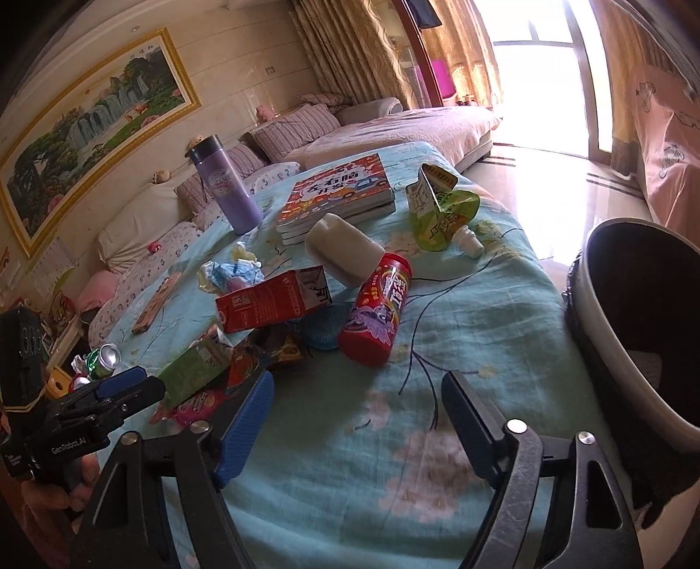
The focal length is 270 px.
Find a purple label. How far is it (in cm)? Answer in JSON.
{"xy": [378, 310], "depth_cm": 17.3}
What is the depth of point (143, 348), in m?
0.325
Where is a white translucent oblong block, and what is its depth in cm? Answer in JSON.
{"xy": [345, 251], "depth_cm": 16.9}
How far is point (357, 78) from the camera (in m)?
1.793
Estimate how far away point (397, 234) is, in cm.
27.5
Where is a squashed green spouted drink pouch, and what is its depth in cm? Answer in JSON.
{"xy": [442, 205], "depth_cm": 24.0}
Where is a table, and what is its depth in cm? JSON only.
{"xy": [460, 306], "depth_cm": 17.9}
